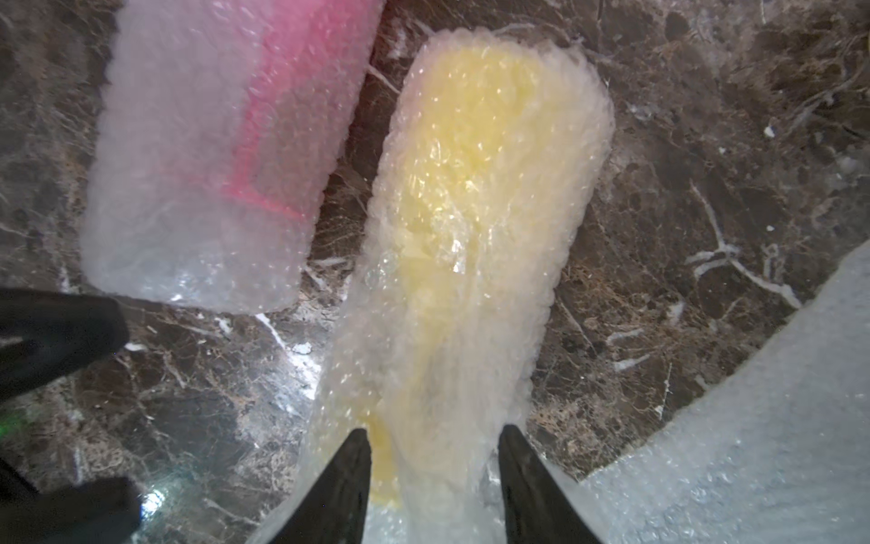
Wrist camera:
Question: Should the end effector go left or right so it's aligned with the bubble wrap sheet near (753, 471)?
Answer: Right

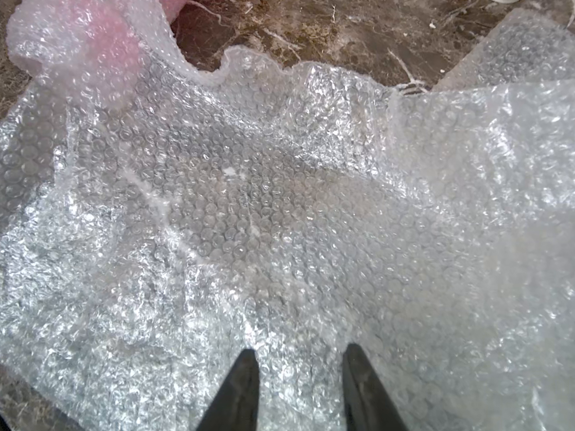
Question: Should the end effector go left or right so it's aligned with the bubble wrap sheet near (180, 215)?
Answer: Left

